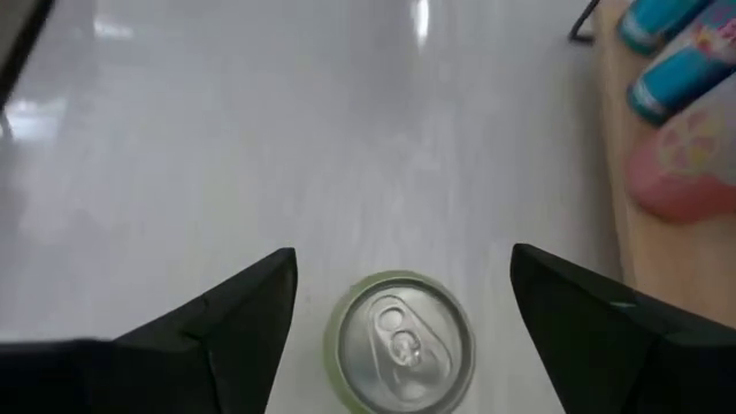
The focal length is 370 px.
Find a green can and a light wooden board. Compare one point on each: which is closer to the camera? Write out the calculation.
Green can: pixel (399, 340), depth ≈ 15.2 cm
Light wooden board: pixel (679, 258), depth ≈ 24.8 cm
Compare the depths: 15.2 < 24.8
Answer: green can
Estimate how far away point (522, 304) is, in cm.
10.1
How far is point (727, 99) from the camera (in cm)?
19.1
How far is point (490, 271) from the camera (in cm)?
28.8
